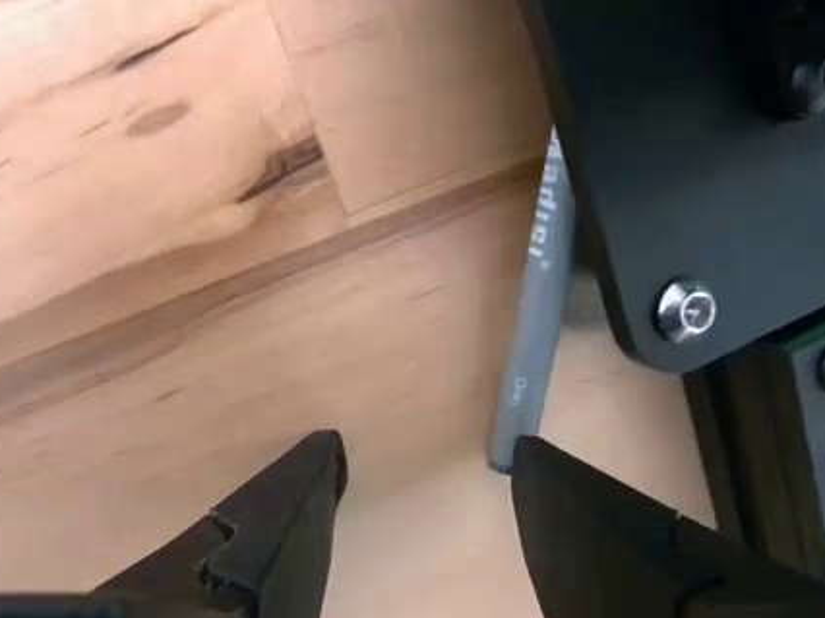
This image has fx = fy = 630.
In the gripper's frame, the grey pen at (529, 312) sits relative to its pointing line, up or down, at 2.5cm up.
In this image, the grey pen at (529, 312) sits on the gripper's right.
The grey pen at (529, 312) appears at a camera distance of 10.4cm.
